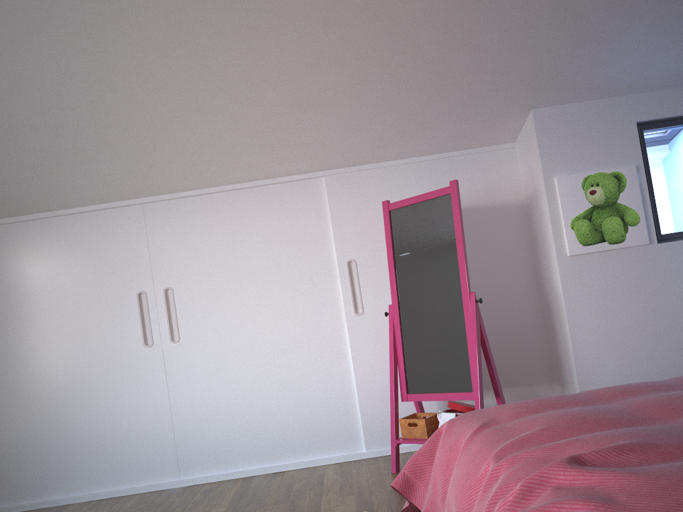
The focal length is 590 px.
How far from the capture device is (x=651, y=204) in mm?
3336

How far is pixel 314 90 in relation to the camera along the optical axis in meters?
2.88

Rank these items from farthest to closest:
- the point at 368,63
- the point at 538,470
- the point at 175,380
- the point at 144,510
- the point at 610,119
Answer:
1. the point at 175,380
2. the point at 610,119
3. the point at 144,510
4. the point at 368,63
5. the point at 538,470

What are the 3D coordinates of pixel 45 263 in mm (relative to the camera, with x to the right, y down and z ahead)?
(-1810, 48, 3636)

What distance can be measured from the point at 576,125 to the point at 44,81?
2669 millimetres

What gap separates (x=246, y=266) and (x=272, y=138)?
836 mm

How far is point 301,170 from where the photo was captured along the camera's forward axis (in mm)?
3616

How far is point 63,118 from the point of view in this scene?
2.79m

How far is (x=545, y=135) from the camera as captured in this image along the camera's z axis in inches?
131

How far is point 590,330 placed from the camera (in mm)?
3222

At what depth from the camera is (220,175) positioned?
11.6 feet

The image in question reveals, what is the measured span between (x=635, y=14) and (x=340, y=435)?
2.66 meters

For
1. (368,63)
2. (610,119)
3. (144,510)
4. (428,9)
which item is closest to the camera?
(428,9)

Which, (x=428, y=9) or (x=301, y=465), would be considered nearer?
(x=428, y=9)

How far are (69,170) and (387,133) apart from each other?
1.74m

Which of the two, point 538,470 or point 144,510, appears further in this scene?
point 144,510

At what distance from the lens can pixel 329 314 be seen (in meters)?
3.61

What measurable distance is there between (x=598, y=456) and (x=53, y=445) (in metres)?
3.27

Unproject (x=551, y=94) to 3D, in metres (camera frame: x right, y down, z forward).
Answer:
(1.12, -0.86, 3.22)

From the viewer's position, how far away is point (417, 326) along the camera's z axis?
127 inches

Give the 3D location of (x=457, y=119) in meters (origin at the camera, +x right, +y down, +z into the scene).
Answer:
(0.64, -0.75, 3.33)

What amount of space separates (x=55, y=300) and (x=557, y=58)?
10.3 feet
